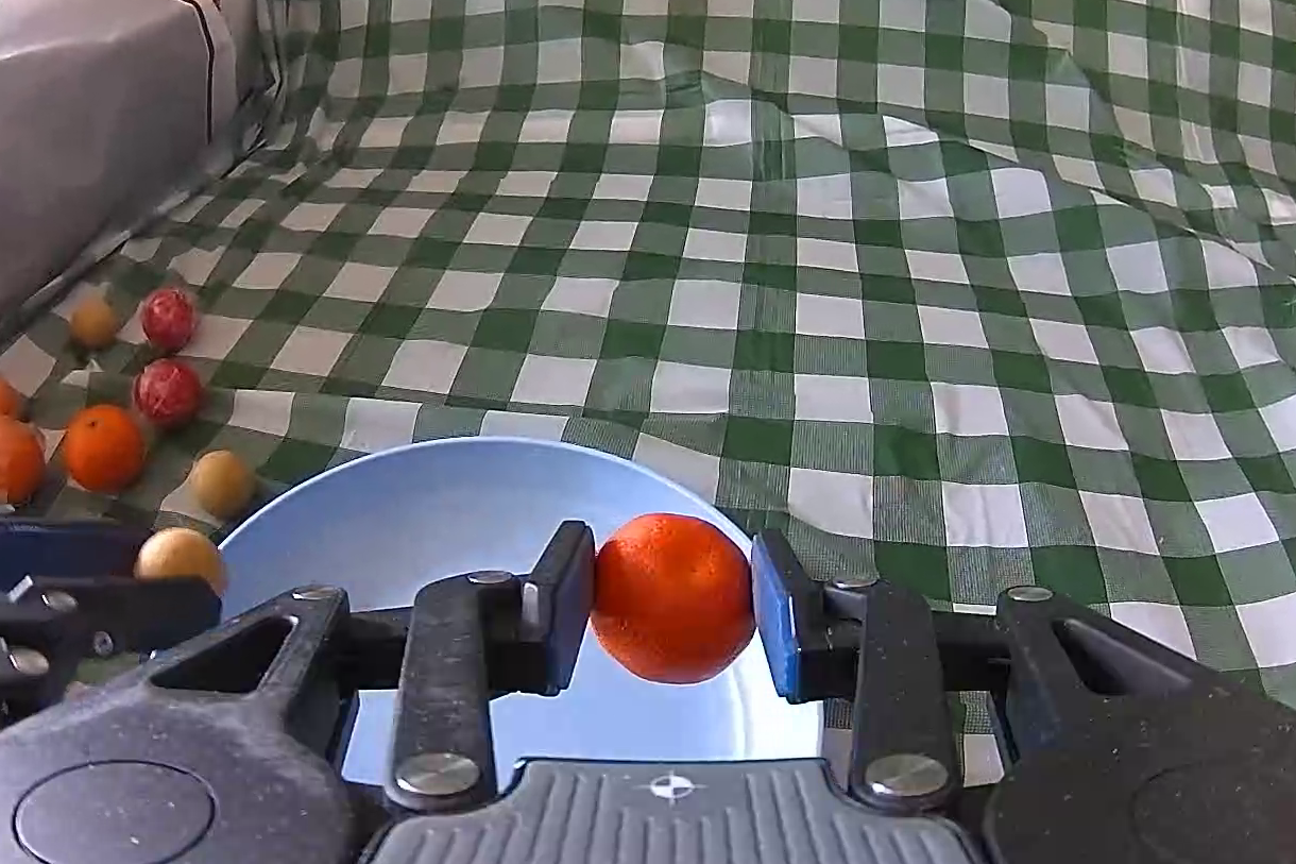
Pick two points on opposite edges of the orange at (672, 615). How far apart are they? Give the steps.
Actual size ≈ 2.8 cm
Edges: (666, 684), (683, 514)
Size in the image = √((683 − 666)² + (684 − 514)²) = 171 px
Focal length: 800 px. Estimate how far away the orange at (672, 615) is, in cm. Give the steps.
Distance from the camera = focal length × actual size / size in the image = 800 × 2.8 / 171 = 13.1 cm
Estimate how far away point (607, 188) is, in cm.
48.7
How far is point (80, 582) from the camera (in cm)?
13.2
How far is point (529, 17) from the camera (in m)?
0.543
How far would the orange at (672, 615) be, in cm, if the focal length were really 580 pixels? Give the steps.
Distance from the camera = focal length × actual size / size in the image = 580 × 2.8 / 171 = 9.5 cm
